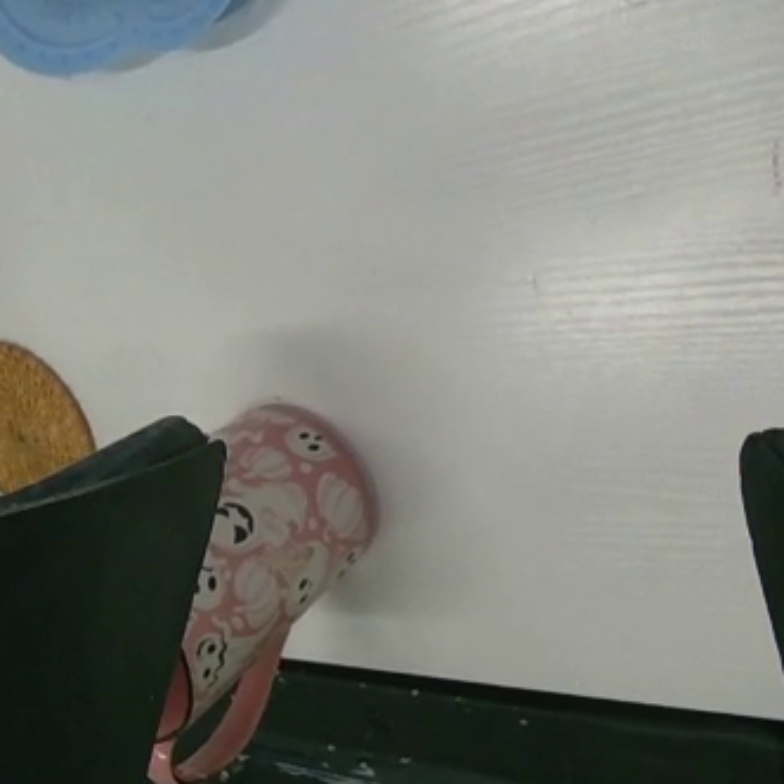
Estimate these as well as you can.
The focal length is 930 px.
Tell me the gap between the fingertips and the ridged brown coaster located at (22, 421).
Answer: about 17.1 inches
